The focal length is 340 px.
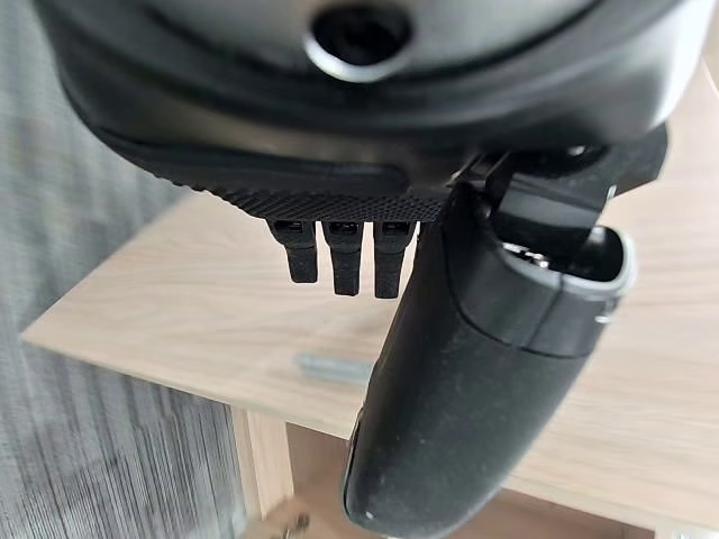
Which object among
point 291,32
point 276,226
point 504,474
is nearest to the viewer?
point 291,32

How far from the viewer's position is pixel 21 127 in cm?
54.0

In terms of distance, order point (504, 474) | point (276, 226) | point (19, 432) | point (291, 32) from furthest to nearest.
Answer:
point (19, 432), point (276, 226), point (504, 474), point (291, 32)

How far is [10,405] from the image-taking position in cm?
53.0

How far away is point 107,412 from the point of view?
638 mm

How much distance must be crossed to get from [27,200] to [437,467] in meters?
0.778

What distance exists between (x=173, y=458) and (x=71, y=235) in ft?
1.621

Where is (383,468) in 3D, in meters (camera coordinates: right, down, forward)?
(0.001, 0.036, 0.066)

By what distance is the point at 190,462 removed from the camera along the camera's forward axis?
0.766 m

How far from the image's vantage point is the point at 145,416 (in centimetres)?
69.0

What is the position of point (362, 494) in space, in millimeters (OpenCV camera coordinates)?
(-3, 45, 72)

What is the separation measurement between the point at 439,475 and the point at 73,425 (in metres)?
0.792

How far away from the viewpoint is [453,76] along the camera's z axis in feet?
0.141

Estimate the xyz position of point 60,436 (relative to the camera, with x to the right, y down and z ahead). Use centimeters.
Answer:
(-54.5, 26.2, 58.1)

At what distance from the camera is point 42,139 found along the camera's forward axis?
562mm

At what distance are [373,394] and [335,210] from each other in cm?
5.3

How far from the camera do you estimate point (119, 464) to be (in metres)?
0.654

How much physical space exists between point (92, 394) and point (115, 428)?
8.0 cm

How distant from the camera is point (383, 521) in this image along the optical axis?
72mm

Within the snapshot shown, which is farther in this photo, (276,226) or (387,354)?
(276,226)

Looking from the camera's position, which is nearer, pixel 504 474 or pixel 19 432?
pixel 504 474

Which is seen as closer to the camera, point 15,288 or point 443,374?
point 443,374

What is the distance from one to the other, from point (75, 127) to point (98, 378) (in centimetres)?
45.4
